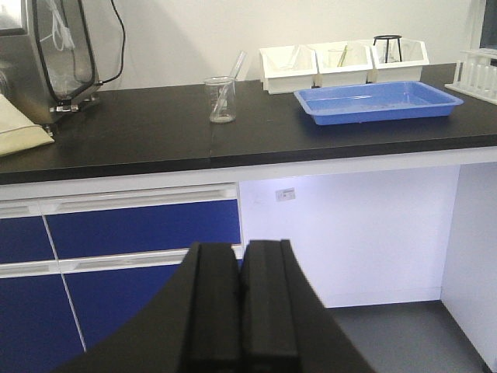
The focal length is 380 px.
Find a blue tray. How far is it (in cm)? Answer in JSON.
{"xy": [396, 100], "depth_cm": 100.8}
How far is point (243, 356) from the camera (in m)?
0.075
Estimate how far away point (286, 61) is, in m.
1.307
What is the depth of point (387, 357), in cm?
113.7
